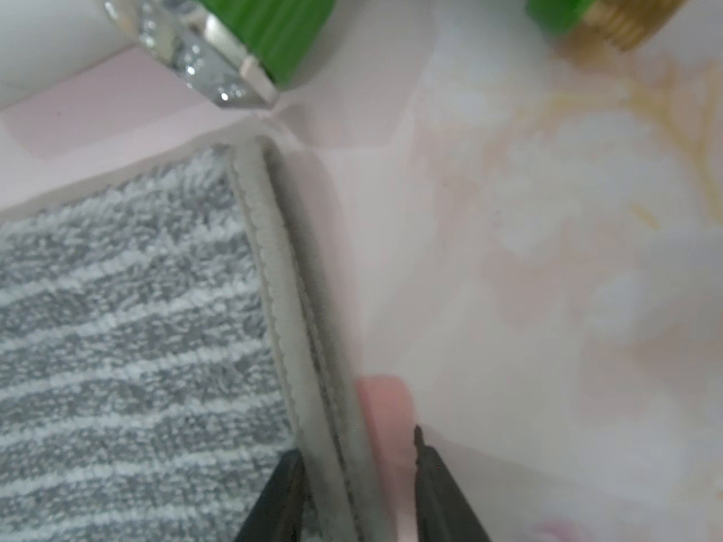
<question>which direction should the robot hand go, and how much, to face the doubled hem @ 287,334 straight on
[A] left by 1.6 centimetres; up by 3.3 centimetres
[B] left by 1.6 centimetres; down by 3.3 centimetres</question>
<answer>A</answer>
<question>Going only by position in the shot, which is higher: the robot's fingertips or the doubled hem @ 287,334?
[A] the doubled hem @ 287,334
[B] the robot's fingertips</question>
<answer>A</answer>
